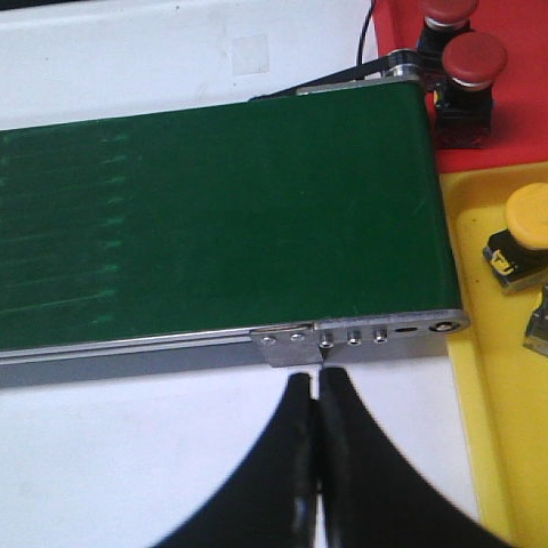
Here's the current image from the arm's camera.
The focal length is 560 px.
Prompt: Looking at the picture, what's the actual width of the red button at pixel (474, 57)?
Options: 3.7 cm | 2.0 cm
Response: 3.7 cm

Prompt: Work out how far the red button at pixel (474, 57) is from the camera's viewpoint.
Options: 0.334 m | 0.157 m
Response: 0.334 m

